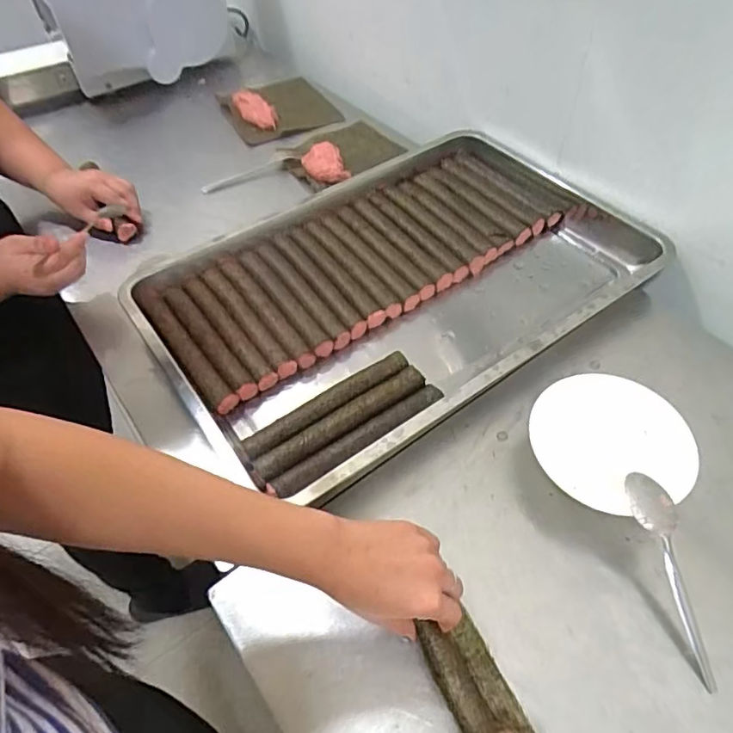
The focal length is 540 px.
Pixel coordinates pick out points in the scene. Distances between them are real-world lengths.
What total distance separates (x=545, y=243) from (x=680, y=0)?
0.942 feet

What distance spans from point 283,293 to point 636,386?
405 millimetres

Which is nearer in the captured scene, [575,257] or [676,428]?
[676,428]

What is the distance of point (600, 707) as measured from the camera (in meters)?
0.413

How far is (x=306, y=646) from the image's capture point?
0.444m

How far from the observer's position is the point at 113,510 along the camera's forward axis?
323 mm

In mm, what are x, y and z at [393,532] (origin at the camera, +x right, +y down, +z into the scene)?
(20, 124, 404)

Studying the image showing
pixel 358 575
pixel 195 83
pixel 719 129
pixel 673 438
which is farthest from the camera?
pixel 195 83

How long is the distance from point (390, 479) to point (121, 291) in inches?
15.16

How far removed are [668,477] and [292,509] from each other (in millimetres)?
333

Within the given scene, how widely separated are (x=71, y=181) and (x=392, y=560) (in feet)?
2.299

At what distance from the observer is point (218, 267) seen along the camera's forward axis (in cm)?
69.9

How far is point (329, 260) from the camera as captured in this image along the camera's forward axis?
69.6 cm

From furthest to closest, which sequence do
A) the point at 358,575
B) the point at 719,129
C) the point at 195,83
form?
the point at 195,83 > the point at 719,129 > the point at 358,575

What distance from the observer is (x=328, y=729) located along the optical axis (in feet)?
1.345

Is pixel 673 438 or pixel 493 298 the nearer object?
pixel 673 438

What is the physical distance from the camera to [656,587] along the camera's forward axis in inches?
18.30

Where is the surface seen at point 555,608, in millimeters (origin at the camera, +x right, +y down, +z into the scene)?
(157, 201, 452)

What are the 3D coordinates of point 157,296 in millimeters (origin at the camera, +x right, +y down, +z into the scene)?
(-257, -86, 667)

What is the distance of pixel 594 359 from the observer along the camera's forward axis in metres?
0.617

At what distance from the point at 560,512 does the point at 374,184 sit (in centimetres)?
50.4

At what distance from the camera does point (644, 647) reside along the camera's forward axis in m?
0.435

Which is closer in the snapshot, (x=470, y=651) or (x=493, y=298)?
(x=470, y=651)
